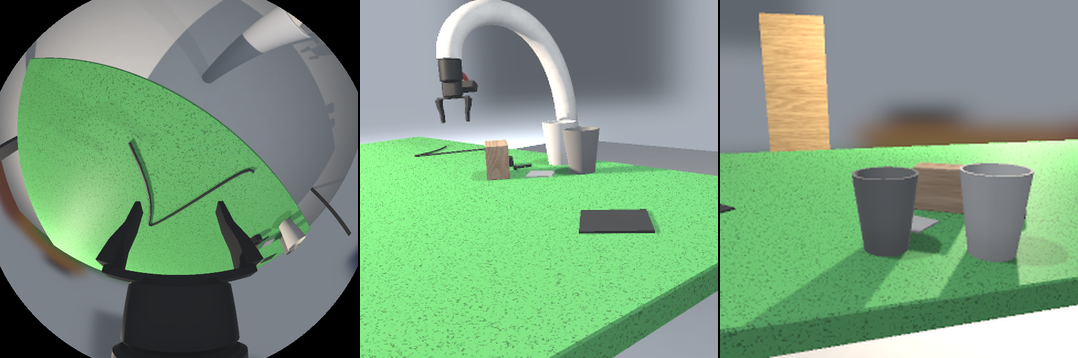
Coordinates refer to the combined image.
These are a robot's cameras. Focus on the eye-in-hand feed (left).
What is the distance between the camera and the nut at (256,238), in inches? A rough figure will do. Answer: About 11 in
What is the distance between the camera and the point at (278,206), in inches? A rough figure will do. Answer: About 10 in
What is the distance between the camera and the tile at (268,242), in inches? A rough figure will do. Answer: About 14 in
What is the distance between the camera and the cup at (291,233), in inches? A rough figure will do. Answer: About 9 in
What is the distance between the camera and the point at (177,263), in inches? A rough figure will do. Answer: About 15 in
